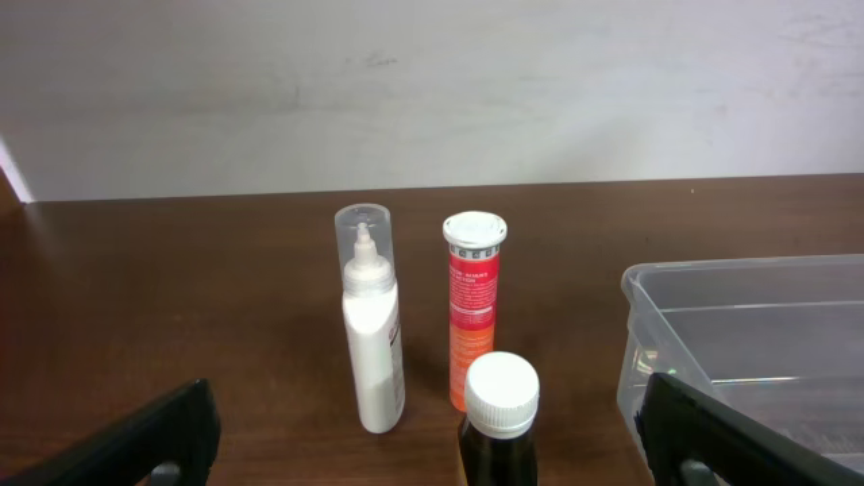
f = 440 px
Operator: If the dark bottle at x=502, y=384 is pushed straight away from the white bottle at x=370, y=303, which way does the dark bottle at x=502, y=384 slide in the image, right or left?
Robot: Right
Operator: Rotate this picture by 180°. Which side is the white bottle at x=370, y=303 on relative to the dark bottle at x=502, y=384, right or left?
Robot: Right
